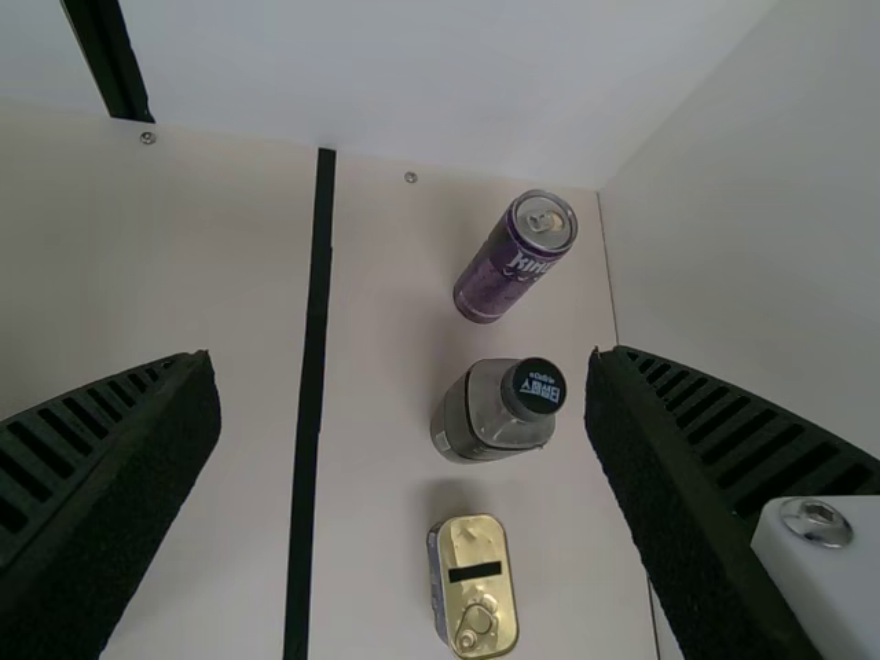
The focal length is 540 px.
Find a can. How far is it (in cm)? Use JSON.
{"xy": [516, 259], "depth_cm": 41.9}
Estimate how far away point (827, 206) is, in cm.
36.0
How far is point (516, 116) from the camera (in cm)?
52.2
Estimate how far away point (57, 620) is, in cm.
6.2
